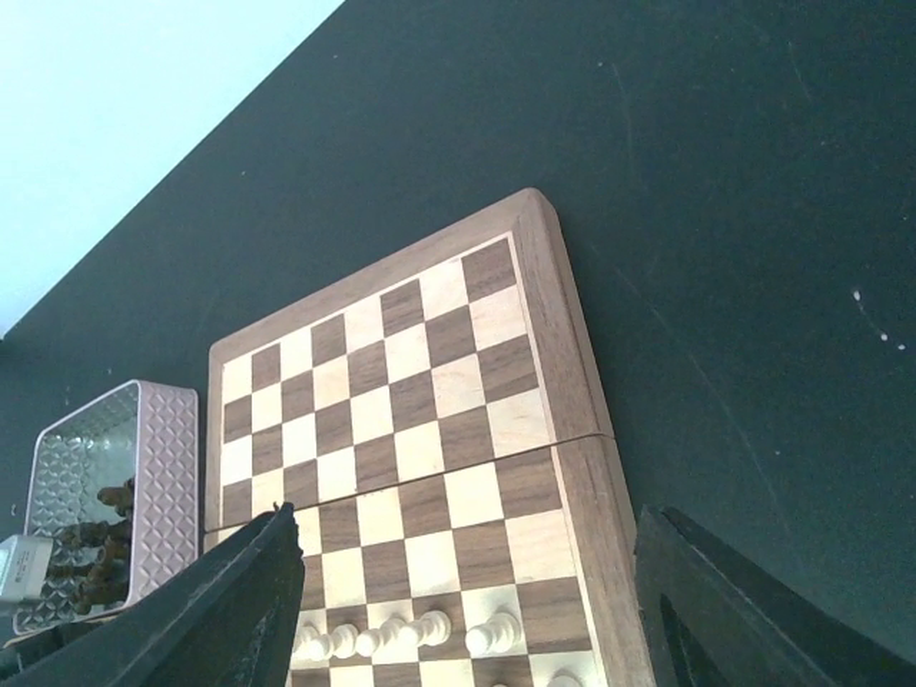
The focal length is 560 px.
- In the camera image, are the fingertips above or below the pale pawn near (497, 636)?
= above
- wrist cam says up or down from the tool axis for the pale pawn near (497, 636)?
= down
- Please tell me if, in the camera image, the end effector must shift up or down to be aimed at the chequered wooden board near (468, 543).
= down
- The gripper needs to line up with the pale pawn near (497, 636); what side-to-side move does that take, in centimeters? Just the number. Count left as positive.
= -1.6
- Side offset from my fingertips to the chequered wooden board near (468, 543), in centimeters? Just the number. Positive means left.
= -0.3
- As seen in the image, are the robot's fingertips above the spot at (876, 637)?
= yes
